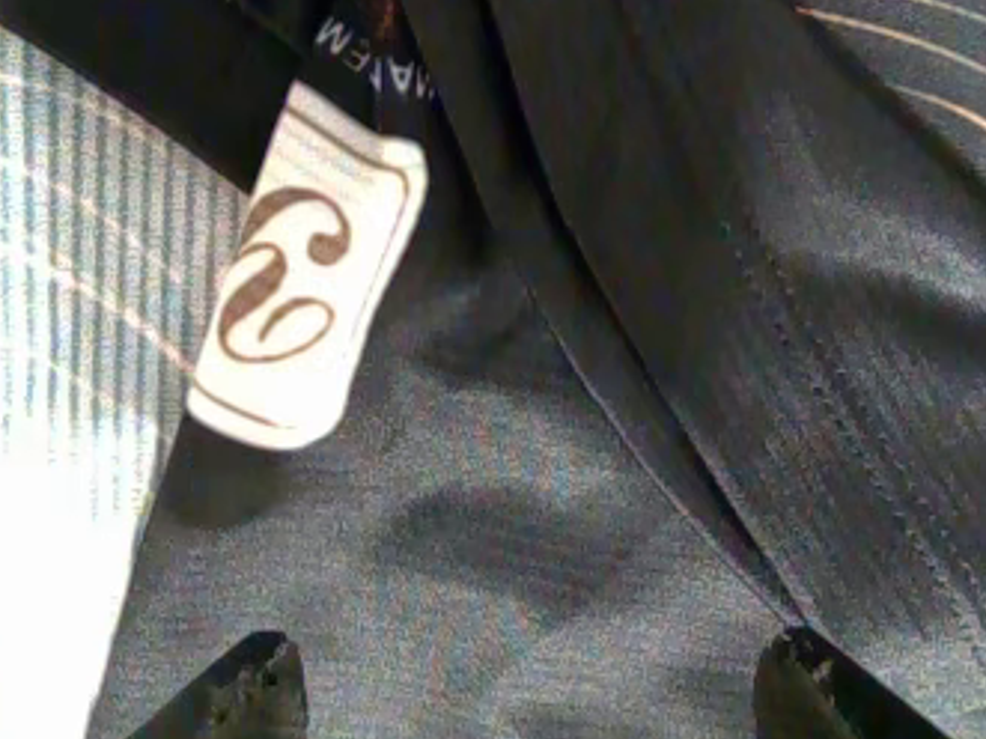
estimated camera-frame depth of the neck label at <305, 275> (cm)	11
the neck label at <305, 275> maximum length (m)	0.04
